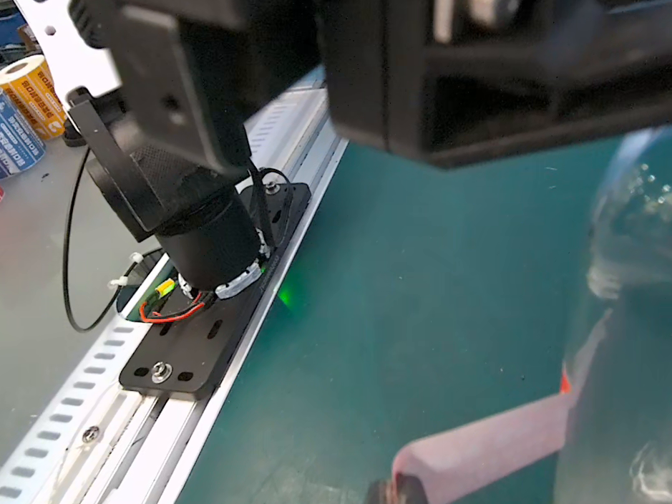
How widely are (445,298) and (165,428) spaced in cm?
19.4

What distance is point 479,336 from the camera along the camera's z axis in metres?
0.290

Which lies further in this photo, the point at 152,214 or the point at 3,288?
the point at 3,288

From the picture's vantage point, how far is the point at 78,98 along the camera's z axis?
0.282 m

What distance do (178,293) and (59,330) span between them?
11.0 centimetres

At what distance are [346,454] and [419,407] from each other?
47mm

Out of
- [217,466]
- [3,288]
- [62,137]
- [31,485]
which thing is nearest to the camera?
[217,466]

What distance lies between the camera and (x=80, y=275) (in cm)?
46.4

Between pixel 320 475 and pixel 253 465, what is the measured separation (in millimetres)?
41

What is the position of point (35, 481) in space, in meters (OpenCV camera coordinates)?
(-0.180, 0.129, 0.317)

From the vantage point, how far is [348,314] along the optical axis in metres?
0.336

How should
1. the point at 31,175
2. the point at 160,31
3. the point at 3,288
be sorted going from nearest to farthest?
the point at 160,31 → the point at 3,288 → the point at 31,175

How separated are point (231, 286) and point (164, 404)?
0.278 ft

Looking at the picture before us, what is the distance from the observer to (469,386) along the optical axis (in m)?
0.269

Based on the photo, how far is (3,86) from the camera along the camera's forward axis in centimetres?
66.9

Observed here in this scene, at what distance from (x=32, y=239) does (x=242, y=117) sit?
22.14 inches

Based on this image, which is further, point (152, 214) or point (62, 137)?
point (62, 137)

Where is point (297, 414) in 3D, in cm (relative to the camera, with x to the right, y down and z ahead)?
(-2.1, 8.9, 29.3)

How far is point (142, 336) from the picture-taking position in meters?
0.380

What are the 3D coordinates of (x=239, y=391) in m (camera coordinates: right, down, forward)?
(-0.060, 0.083, 0.319)

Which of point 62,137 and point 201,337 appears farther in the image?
point 62,137

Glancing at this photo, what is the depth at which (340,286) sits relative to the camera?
358 millimetres

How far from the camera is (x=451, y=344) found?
0.958 ft
